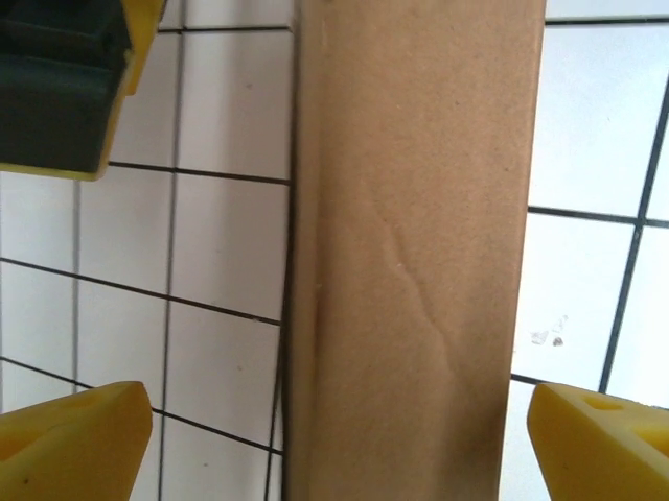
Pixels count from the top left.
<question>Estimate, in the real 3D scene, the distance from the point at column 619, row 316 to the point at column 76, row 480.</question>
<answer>25.2 centimetres</answer>
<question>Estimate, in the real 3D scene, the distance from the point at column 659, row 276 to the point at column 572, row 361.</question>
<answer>6.4 centimetres</answer>
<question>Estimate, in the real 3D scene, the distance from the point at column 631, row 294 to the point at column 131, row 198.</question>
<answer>34.5 centimetres</answer>
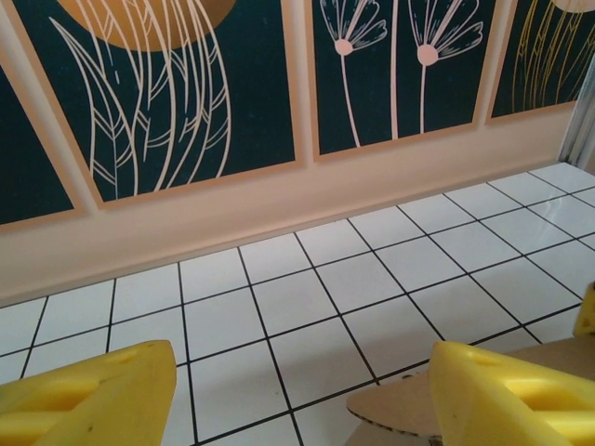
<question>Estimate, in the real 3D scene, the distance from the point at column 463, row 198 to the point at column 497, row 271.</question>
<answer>19.7 centimetres</answer>
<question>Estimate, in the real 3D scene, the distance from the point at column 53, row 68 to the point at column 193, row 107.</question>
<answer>17.2 centimetres</answer>
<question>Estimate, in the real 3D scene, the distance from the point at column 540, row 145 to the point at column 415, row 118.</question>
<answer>33.8 centimetres</answer>
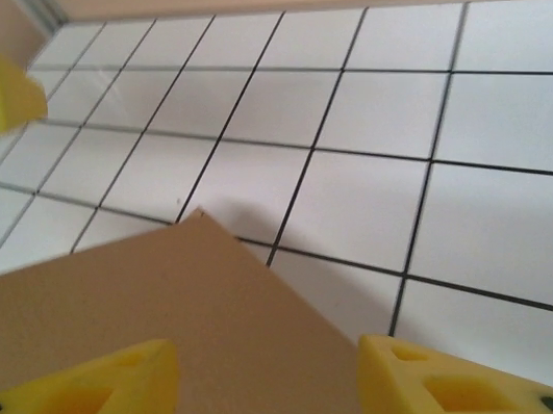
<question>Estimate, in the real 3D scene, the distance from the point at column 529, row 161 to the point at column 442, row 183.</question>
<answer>6.2 centimetres</answer>
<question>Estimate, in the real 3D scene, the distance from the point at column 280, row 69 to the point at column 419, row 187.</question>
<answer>20.8 centimetres</answer>
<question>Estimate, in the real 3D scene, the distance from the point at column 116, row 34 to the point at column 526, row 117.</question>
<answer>53.3 centimetres</answer>
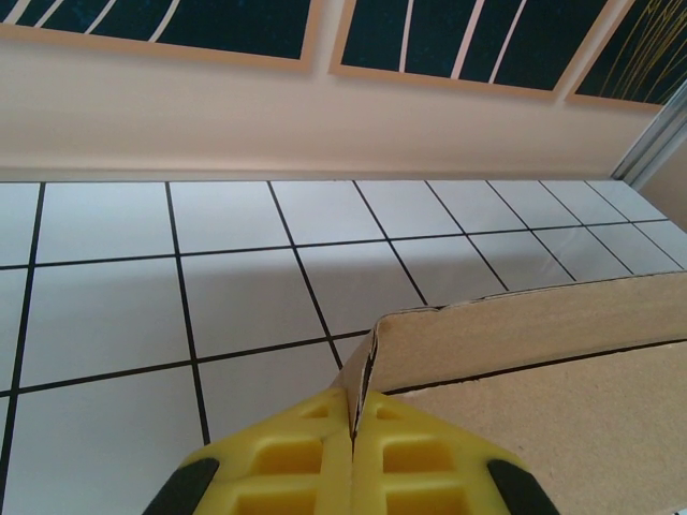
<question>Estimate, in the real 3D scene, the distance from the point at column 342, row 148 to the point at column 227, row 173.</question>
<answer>13.8 centimetres</answer>
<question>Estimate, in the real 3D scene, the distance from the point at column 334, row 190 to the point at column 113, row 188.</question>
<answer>21.5 centimetres</answer>
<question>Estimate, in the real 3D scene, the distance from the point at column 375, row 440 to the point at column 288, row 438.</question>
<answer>1.5 centimetres</answer>
